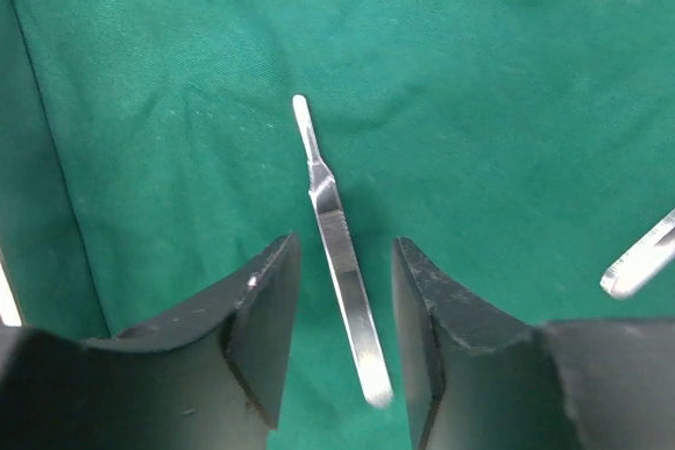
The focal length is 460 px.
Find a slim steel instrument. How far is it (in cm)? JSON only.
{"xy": [318, 183], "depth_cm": 16.2}
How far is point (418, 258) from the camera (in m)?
0.117
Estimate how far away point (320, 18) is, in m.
0.150
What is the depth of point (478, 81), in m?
0.156
